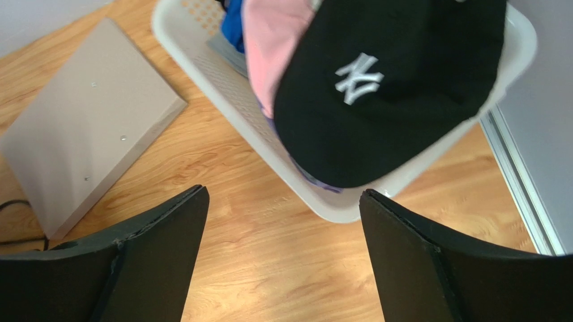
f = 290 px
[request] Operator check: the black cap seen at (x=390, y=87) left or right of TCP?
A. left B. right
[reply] B
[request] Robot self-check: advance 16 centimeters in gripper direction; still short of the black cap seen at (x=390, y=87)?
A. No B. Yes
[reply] A
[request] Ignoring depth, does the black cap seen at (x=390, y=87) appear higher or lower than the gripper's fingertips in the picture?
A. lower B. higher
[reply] B
